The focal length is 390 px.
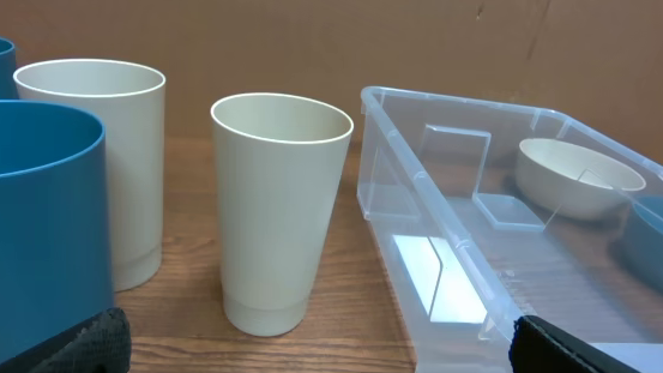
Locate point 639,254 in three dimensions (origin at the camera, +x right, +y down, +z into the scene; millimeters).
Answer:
(311, 69, 395)

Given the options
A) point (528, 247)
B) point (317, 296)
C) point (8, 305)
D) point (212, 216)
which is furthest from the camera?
point (528, 247)

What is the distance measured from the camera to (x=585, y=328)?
14.08 inches

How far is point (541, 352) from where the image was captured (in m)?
0.084

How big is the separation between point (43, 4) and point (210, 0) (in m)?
0.209

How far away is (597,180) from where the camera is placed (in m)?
0.446

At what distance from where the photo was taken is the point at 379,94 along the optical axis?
464 millimetres

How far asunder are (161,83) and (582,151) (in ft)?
1.515

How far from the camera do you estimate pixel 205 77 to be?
55.6cm

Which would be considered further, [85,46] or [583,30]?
[583,30]

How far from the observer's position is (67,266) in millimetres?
190

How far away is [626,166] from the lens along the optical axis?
0.412 m

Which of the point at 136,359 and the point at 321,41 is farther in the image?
the point at 321,41

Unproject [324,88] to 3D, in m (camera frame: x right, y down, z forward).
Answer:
(-0.011, -0.146, 0.583)

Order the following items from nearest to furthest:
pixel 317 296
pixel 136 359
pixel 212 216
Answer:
pixel 136 359
pixel 317 296
pixel 212 216

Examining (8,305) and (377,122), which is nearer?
(8,305)

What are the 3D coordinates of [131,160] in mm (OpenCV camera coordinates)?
(-137, -18, 263)

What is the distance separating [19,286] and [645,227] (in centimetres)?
50.3

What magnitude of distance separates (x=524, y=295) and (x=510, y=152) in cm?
22.3

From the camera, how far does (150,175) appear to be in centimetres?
28.5

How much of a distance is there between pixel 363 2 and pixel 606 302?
17.89 inches

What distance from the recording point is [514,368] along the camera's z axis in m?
0.095

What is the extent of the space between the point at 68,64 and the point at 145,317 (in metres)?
0.203
